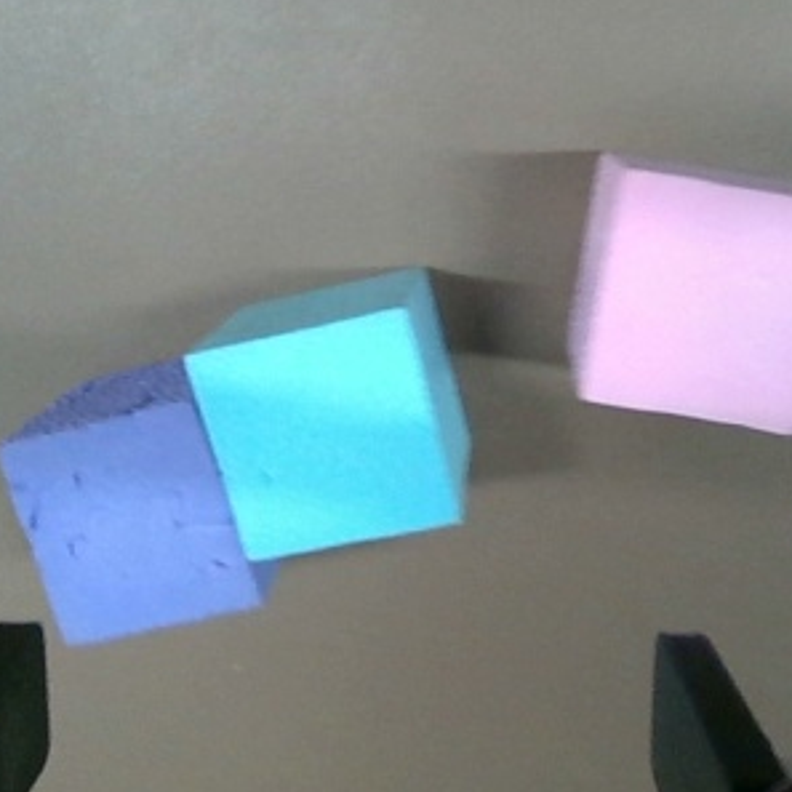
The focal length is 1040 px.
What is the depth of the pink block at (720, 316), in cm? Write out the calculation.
Real size ≈ 6.0 cm
Edges: (704, 418), (743, 181)
Size in pixels = √((743 − 704)² + (418 − 181)²) = 240 px
Depth = focal length × real size / size in pixels = 1040 × 6.0 / 240 = 26.0 cm
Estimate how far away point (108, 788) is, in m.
0.36
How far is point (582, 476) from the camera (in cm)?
32.8
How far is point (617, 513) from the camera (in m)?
0.33
